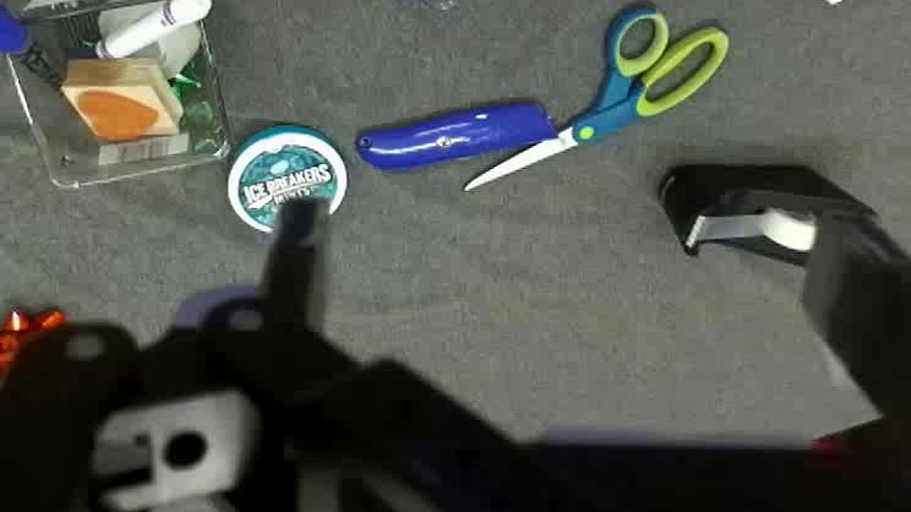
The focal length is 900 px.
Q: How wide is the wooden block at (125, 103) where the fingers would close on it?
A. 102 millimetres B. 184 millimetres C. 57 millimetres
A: C
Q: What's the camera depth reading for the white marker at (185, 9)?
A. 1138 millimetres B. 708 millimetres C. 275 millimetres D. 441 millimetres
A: D
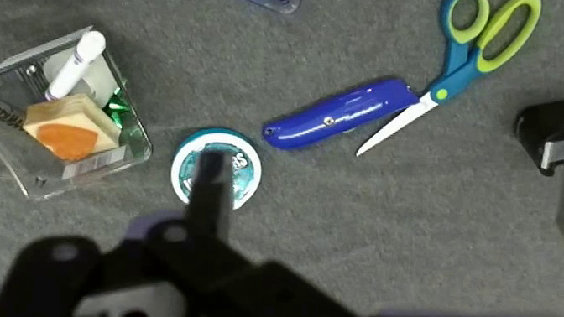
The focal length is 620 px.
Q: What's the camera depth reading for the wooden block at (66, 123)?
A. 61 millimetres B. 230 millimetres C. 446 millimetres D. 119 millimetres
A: C
